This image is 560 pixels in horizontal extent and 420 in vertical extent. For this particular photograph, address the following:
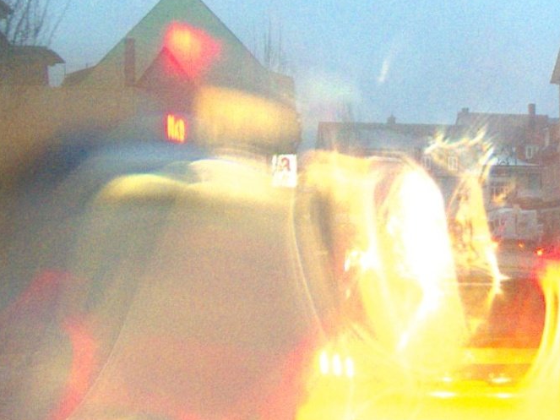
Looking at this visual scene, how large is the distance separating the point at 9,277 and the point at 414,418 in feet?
102

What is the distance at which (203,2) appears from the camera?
7085 centimetres

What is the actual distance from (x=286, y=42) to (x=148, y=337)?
15.0 m

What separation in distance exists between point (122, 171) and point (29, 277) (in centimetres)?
347

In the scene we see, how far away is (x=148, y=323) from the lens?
24158mm

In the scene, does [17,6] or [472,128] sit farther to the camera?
[17,6]

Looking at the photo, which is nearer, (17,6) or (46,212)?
(17,6)

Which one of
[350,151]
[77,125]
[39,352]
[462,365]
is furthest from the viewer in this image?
[350,151]

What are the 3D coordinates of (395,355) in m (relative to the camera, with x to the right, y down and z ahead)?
(0.51, 0.62, 6.06)

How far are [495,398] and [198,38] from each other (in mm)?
65960

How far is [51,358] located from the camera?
57.5 ft

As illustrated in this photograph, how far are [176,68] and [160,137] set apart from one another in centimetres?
2195

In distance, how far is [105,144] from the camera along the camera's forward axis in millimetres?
36162

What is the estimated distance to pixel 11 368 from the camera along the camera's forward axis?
16.8 m

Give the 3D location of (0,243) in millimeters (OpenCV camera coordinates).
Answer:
(-7044, 833, 36215)

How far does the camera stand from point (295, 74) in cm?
3717

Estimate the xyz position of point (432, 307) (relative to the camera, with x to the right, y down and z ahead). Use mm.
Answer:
(673, 415, 6061)

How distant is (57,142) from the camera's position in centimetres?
3616

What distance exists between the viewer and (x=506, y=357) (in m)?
5.99

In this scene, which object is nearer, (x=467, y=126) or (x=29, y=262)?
(x=467, y=126)

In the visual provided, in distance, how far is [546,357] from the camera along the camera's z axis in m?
5.98

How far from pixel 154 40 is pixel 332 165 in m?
17.3

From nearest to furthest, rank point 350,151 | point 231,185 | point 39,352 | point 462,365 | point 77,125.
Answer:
1. point 462,365
2. point 39,352
3. point 77,125
4. point 231,185
5. point 350,151
